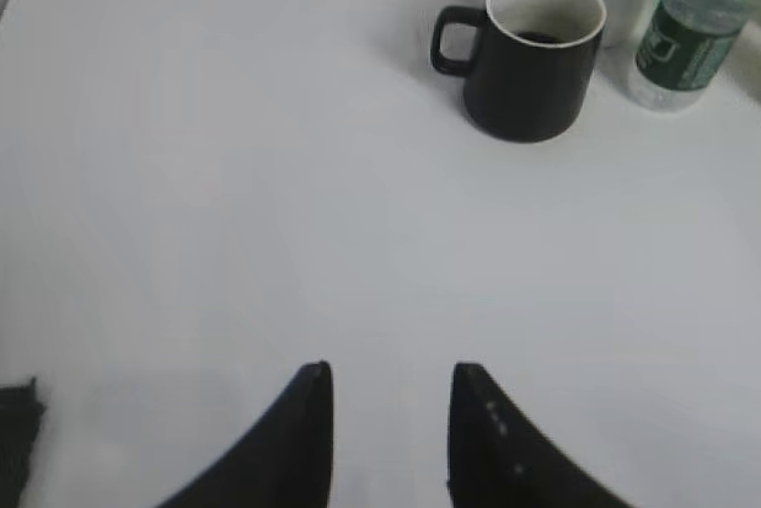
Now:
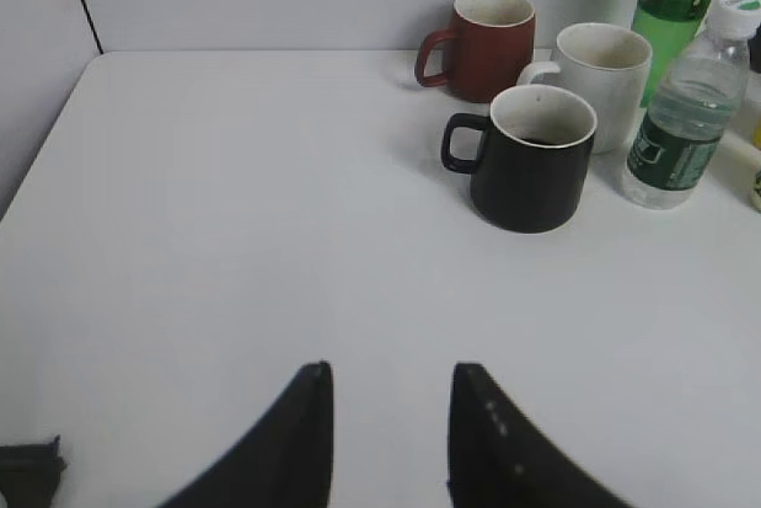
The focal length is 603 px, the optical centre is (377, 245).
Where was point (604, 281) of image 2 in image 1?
[606, 193]
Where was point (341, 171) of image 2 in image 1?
[321, 76]
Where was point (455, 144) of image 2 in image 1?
[446, 42]
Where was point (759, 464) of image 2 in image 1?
[760, 384]
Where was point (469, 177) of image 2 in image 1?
[462, 81]
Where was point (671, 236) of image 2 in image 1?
[680, 141]
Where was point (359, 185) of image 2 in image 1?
[341, 92]
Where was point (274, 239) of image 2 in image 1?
[251, 157]
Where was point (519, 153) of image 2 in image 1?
[518, 53]
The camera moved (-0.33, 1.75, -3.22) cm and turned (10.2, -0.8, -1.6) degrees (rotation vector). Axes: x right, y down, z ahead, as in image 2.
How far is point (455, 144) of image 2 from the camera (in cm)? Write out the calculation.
Same point in image 1: (446, 42)
Lens distortion: small
Without the rotation = (446, 42) rotated by (-10.2, 0.8, 1.6) degrees = (455, 158)
Disparity in y = 158 − 144 = 14 px
Pixels from centre = 158 − 245 = -87 px
Depth = (focal length × move down − pixels from centre × move ahead) ÷ disparity = (603 × 1.75 − (-87) × (-3.22)) ÷ 14 = (1055.25 − 280.14) ÷ 14 = 775.11 ÷ 14 = 55.4 cm
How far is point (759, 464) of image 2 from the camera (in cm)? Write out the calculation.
Same point in image 1: (760, 384)
Lens distortion: small
Without the rotation = (760, 384) rotated by (-10.2, 0.8, 1.6) degrees = (790, 517)
Disparity in y = 517 − 464 = 53 px
Pixels from centre = 517 − 245 = 272 px
Depth = (focal length × move down − pixels from centre × move ahead) ÷ disparity = (603 × 1.75 − 272 × (-3.22)) ÷ 53 = (1055.25 − (-875.84)) ÷ 53 = 1931.09 ÷ 53 = 36.4 cm
